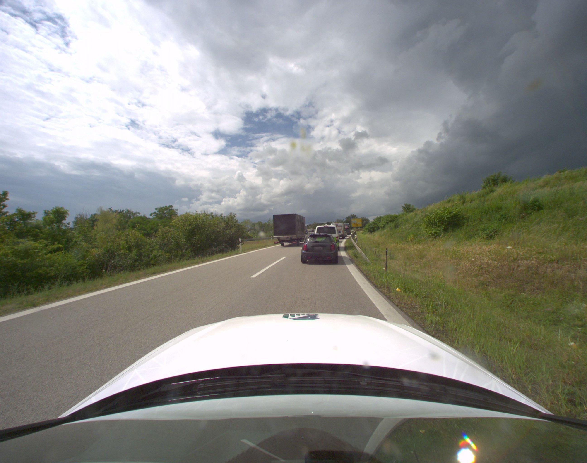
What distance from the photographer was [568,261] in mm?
5224

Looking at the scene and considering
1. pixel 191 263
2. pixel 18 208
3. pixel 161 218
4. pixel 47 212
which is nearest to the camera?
pixel 191 263

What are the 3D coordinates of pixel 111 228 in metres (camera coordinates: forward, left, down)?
(54.63, 46.24, -0.31)

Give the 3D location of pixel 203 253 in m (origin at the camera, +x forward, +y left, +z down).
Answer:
(20.25, 8.67, 2.14)

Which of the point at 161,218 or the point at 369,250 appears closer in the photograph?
the point at 369,250

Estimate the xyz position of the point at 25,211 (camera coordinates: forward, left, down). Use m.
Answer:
(12.43, 15.40, -1.06)

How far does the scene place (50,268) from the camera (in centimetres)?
953

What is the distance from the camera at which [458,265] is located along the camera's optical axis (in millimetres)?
6732

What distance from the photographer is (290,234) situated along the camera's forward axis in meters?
21.1

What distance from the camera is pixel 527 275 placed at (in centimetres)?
563

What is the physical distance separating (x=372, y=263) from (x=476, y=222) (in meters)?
11.3

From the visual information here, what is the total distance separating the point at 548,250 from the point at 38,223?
2304 centimetres

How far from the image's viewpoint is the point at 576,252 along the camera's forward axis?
5.39 metres

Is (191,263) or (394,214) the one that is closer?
(191,263)

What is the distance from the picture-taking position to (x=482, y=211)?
15.5m

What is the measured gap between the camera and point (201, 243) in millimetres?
23394

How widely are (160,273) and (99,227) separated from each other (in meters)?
63.0

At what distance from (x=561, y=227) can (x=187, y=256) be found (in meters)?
22.6

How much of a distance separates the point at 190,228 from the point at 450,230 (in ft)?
70.1

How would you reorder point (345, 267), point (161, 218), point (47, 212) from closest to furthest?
point (345, 267), point (47, 212), point (161, 218)

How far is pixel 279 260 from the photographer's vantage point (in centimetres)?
1175

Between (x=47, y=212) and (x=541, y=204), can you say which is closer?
(x=541, y=204)

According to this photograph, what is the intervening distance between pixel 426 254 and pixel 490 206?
928 cm
